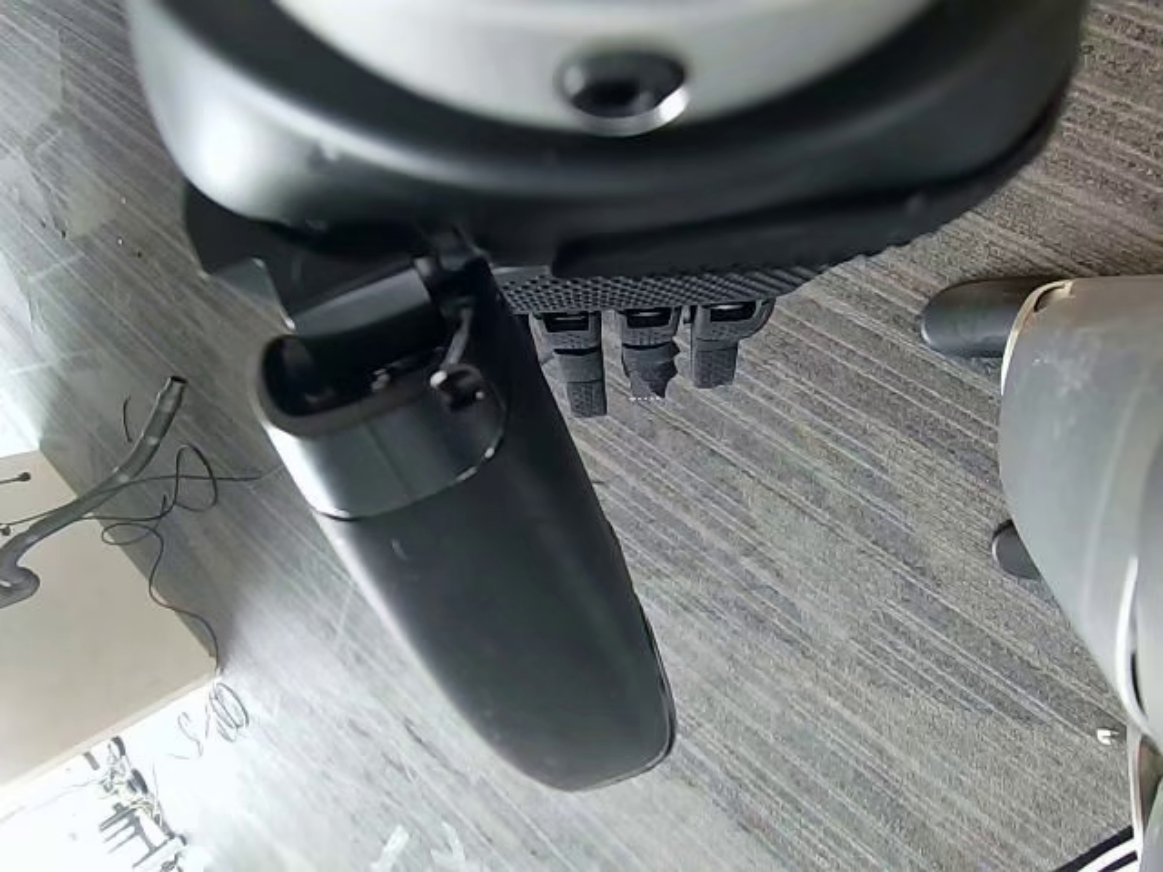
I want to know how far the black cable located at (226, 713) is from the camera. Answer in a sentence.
The estimated depth of the black cable located at (226, 713) from the camera is 134.0 centimetres.
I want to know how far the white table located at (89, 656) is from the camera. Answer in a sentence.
From where the picture was taken, the white table located at (89, 656) is about 118.8 centimetres away.
